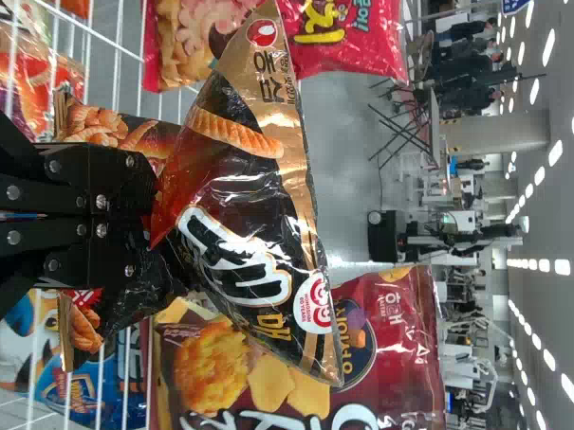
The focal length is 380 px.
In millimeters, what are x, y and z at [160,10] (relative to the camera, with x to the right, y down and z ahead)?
(-109, -177, 320)

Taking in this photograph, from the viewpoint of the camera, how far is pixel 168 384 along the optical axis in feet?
0.974

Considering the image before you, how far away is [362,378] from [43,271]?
221 millimetres

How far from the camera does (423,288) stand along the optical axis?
27.3 cm

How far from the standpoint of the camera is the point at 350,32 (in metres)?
0.319

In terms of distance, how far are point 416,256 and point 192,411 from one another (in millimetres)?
5179

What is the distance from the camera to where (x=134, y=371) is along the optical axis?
0.360 meters

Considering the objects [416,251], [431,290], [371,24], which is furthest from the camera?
[416,251]

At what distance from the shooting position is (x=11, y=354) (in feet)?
1.186

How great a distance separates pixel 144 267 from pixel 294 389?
0.547 ft

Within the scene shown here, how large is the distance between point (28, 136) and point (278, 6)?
1.028ft

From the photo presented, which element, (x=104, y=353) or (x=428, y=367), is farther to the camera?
(x=104, y=353)

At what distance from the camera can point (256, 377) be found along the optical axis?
0.273 meters

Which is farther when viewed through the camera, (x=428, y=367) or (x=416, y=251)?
(x=416, y=251)

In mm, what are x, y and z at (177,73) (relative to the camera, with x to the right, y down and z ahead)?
(-94, -122, 321)

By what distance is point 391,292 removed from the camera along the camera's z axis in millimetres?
276

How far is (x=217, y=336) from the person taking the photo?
28.7 cm
